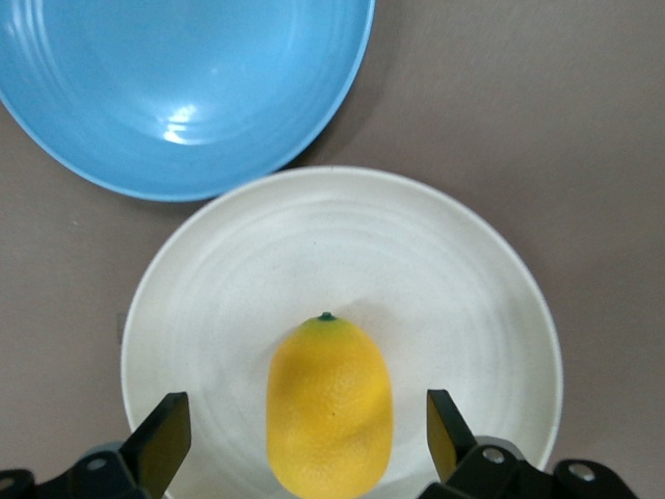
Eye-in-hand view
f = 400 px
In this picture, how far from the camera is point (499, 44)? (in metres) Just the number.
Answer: 0.201
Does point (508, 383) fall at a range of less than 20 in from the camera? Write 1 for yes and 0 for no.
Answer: 1
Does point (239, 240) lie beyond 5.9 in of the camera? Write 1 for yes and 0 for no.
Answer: 1
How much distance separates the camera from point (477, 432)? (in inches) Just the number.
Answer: 8.4
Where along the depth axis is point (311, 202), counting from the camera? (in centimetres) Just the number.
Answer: 20.0
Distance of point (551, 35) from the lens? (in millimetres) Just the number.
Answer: 198
